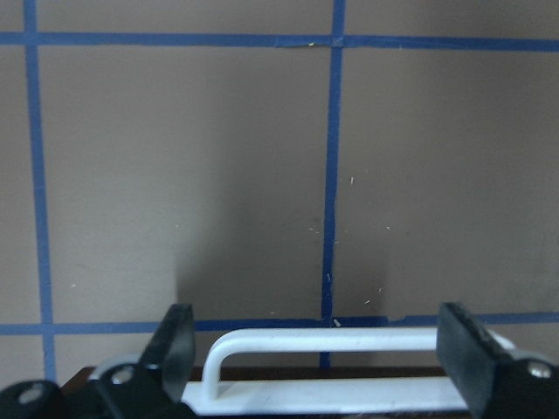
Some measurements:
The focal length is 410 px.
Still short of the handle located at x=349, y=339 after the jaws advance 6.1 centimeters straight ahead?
no
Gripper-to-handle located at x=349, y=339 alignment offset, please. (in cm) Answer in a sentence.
Centering the claw on the handle located at x=349, y=339 means moving it 2.0 centimeters right and 3.7 centimeters down.
